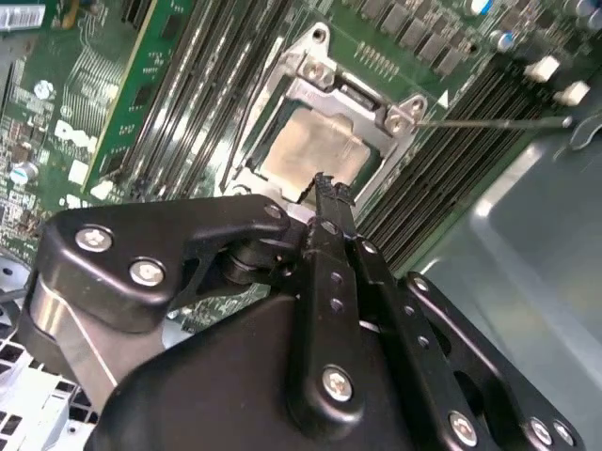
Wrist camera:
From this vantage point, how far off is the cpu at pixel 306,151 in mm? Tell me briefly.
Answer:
Around 178 mm.
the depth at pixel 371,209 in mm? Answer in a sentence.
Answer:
It's roughly 202 mm from the lens.
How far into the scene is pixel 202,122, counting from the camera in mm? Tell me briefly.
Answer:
174 mm from the camera.
